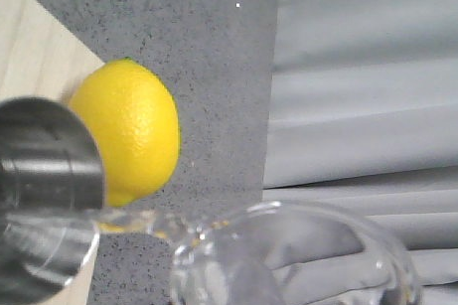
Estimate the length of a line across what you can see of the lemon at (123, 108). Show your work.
Physical size: about 7.8 cm
Edge pixels: (106, 64), (155, 190)
Size in the image = sqrt((155 - 106)^2 + (190 - 64)^2) = 135 px
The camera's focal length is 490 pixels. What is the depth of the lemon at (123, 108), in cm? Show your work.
Distance from the camera = focal length * physical size / size in the image = 490 * 7.8 / 135 = 28.3 cm
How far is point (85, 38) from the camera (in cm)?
35.0
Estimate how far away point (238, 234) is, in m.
0.12
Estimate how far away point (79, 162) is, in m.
0.12
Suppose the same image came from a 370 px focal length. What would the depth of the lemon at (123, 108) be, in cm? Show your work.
Distance from the camera = focal length * physical size / size in the image = 370 * 7.8 / 135 = 21.4 cm
